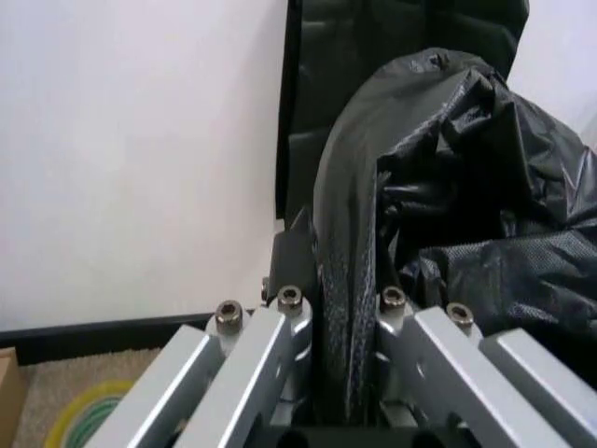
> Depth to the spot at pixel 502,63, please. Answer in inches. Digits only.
15.2
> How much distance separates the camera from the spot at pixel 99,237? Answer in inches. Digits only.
16.5
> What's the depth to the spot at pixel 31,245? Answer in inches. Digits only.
15.8
